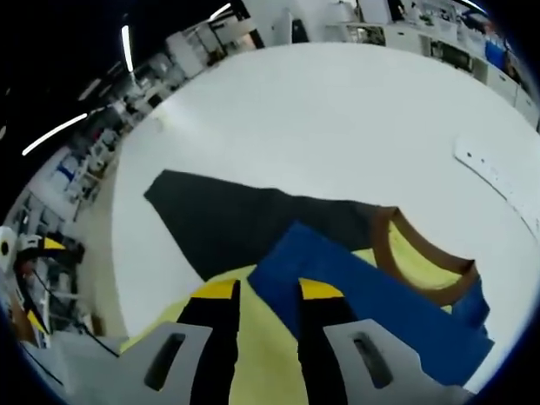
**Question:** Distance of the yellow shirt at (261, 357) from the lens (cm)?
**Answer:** It's about 13.4 centimeters away.

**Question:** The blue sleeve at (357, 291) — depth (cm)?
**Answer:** Estimated at 14.1 centimeters.

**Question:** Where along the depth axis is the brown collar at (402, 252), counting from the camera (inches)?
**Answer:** About 5.6 inches.

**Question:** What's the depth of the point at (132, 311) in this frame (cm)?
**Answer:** The camera is 21.1 centimeters from the point at (132, 311).

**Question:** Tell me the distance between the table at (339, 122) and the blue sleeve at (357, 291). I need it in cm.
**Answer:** About 25.7 centimeters.

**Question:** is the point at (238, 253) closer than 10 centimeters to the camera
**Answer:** No

